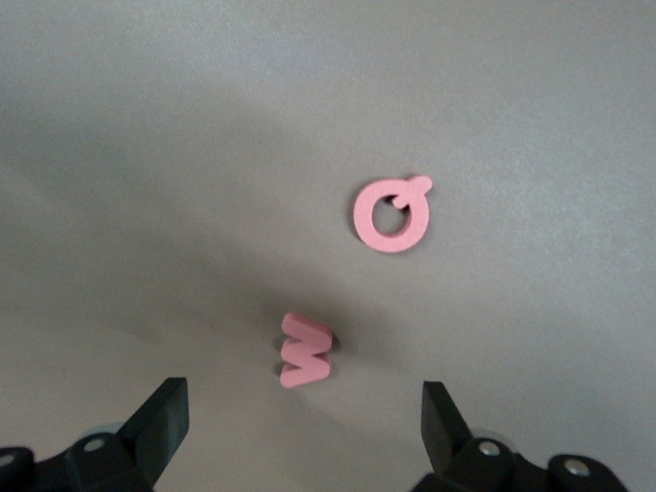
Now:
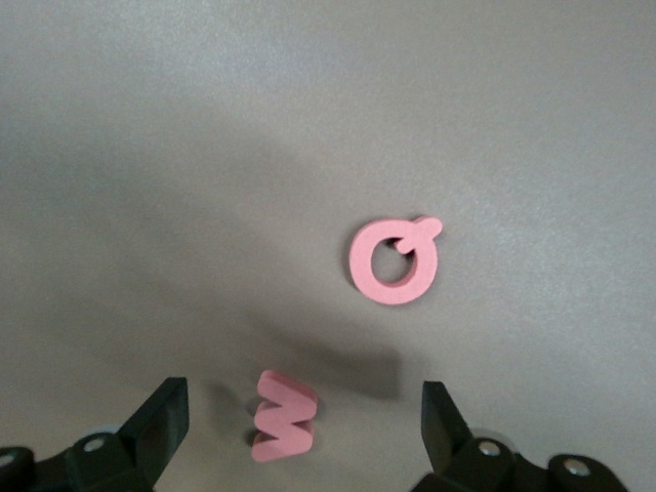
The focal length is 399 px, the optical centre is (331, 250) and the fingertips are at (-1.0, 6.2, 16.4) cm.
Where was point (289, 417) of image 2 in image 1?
[309, 350]
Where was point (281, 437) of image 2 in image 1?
[303, 366]
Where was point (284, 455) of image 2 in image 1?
[307, 381]
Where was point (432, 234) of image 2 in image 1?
[423, 190]
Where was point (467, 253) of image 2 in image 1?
[456, 205]
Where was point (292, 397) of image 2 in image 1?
[311, 334]
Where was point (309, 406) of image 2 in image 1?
[325, 341]
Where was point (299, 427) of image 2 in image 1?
[318, 358]
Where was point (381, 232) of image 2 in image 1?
[380, 190]
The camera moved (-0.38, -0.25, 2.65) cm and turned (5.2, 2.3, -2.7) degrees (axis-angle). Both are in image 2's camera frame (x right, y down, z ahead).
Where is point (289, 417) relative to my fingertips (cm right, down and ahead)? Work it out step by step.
Same point in image 1: (309, 350)
Lens distortion: small
Without the rotation = (309, 350) rotated by (-5.2, -2.3, 2.7) degrees = (286, 388)
Disparity in y = 388 − 417 = -29 px
Pixels from centre = 388 − 250 = 138 px
Depth = (focal length × move down − pixels from centre × move ahead) / disparity = (399 × (-0.25) − 138 × 2.65) / (-29) = (-99.75 − 365.7) / (-29) = -465.45 / (-29) = 16.1 cm
Right of the camera = (x − centre x) × depth / focal length = (289 − 331) × 16.1 / 399 = -1.7 cm
Down from the camera = (y − centre y) × depth / focal length = (417 − 250) × 16.1 / 399 = 6.7 cm
Offset = (right, down, depth) − fingertips = (-1.7, 6.7, 16.1) − (-1.0, 6.2, 16.4) = (-0.7, 0.5, -0.3) cm
Between the fingers? yes
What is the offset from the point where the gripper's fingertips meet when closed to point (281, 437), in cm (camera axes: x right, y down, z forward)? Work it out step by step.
Same point in image 1: (303, 366)
Lens distortion: small
Without the rotation = (303, 366) rotated by (-5.2, -2.3, 2.7) degrees = (279, 405)
Disparity in y = 405 − 437 = -32 px
Pixels from centre = 405 − 250 = 155 px
Depth = (focal length × move down − pixels from centre × move ahead) / disparity = (399 × (-0.25) − 155 × 2.65) / (-32) = (-99.75 − 410.75) / (-32) = -510.5 / (-32) = 16.0 cm
Right of the camera = (x − centre x) × depth / focal length = (281 − 331) × 16.0 / 399 = -2.0 cm
Down from the camera = (y − centre y) × depth / focal length = (437 − 250) × 16.0 / 399 = 7.5 cm
Offset = (right, down, depth) − fingertips = (-2.0, 7.5, 16.0) − (-1.0, 6.2, 16.4) = (-1.0, 1.3, -0.4) cm
Between the fingers? maybe
